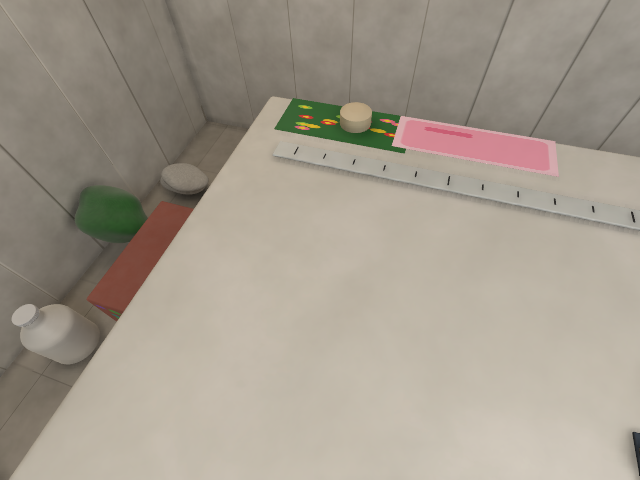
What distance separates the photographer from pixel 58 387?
4.277ft

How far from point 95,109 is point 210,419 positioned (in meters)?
1.46

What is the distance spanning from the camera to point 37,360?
1365 mm

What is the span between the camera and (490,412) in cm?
55.5

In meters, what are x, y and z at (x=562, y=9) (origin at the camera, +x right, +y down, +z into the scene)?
(0.875, -0.832, 1.225)

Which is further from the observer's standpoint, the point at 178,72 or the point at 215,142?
the point at 215,142

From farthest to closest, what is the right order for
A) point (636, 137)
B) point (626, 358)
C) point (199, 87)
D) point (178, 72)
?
point (199, 87) → point (178, 72) → point (636, 137) → point (626, 358)

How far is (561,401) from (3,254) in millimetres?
1706

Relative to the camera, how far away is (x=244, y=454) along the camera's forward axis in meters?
0.53

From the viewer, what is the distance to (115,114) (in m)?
1.55

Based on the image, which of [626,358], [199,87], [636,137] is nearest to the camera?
[626,358]

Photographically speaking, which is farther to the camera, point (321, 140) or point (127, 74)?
point (127, 74)

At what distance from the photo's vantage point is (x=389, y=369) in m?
0.60

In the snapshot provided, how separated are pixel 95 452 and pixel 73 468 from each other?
0.112ft

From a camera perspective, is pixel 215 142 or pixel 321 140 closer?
pixel 321 140

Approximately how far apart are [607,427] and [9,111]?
1.78m

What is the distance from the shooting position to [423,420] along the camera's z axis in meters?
0.55

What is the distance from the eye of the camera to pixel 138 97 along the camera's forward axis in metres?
1.65

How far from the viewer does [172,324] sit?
2.155 ft

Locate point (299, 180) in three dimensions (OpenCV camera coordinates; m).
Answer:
(-0.052, -0.152, 0.867)

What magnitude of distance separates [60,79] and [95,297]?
0.84 m

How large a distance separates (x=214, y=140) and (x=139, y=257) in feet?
3.67

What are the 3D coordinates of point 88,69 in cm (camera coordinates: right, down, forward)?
(-93.8, -69.1, 137.6)
